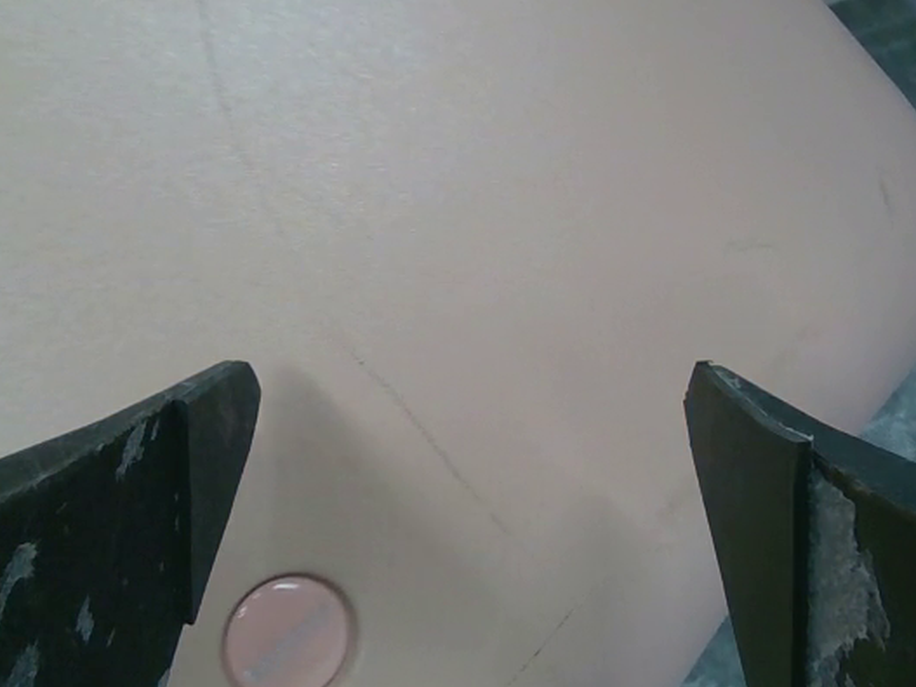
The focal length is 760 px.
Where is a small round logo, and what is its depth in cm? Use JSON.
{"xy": [289, 637], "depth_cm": 15.8}
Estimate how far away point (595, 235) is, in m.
0.201
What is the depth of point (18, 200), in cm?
15.8
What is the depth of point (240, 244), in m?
0.171
